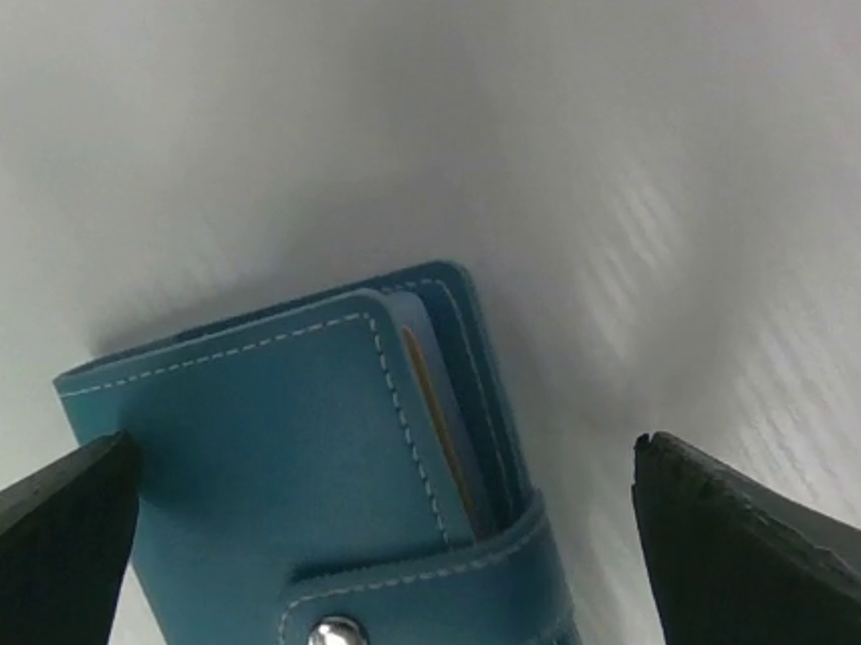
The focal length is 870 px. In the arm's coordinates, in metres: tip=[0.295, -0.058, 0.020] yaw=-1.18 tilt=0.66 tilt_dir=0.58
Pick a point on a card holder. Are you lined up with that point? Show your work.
Card holder: pixel (361, 611)
Going straight down, the gripper lands at: (381, 449)
Offset right in the picture ≈ 0.000 m
Offset up in the picture ≈ -0.022 m
Picture right, in the arm's axes = (cos(yaw), sin(yaw)) = (cos(-1.18), sin(-1.18)) = (0.381, -0.925)
Picture up, in the arm's axes = (-sin(yaw), cos(yaw)) = (0.925, 0.381)
Move = offset right × picture right + offset up × picture up = 0.000 × (0.381, -0.925) + (-0.022) × (0.925, 0.381) = (-0.020, -0.008) m
Goal = tip + move = (0.295, -0.058) + (-0.020, -0.008) = (0.275, -0.066) m
Length of the move = √((-0.020)² + (-0.008)²) = 0.022 m
Lined up (within 0.02 m)? 0.022 ≥ 0.02, so no
